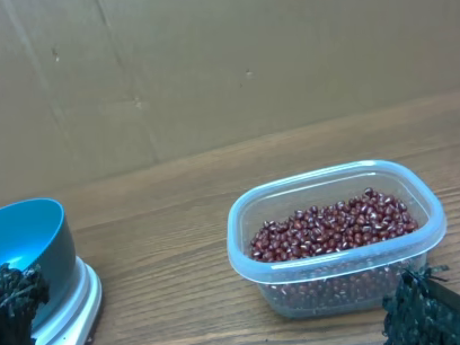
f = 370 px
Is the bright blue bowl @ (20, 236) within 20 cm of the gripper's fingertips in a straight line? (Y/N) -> N
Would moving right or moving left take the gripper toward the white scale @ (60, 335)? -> Left
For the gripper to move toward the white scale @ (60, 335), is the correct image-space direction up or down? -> Down
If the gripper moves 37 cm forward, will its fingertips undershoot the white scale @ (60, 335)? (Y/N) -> N
